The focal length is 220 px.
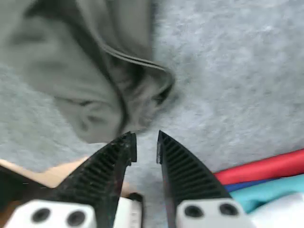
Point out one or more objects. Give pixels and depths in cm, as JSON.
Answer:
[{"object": "olive shirt", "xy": [95, 71], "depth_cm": 16.0}]

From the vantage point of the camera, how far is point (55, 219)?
7.1 centimetres

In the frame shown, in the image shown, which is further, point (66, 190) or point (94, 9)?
point (94, 9)

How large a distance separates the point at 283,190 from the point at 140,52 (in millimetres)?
163

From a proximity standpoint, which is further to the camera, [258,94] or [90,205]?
[258,94]

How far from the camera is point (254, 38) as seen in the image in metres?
0.176

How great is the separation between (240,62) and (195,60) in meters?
0.039

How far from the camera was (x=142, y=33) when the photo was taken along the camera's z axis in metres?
0.173

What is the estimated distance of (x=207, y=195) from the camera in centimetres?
8.6

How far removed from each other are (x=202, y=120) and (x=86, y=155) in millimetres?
126

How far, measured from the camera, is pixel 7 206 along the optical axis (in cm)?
23.8

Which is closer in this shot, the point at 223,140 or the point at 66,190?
the point at 66,190

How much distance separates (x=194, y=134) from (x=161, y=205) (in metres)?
0.096

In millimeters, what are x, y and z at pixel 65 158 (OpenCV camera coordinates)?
(-91, 51, 233)

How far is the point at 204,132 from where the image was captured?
0.212 meters

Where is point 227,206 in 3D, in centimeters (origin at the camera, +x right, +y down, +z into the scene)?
(2.8, 3.5, 7.9)

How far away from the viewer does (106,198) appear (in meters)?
0.086

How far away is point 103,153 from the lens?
11.1 cm
